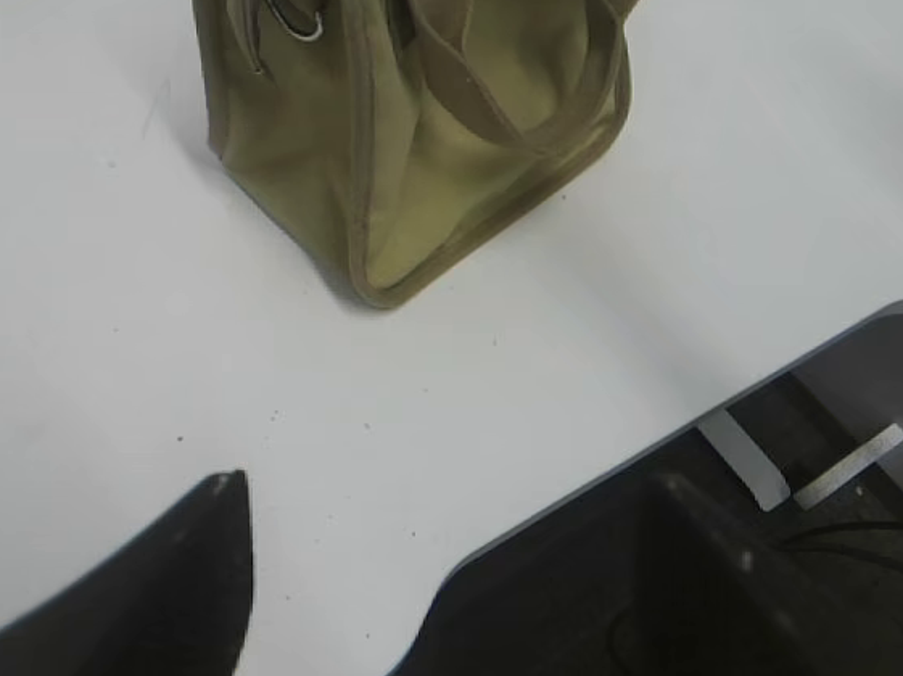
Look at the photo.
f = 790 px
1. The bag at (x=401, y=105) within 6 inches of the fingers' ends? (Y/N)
N
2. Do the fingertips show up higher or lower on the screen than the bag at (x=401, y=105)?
lower
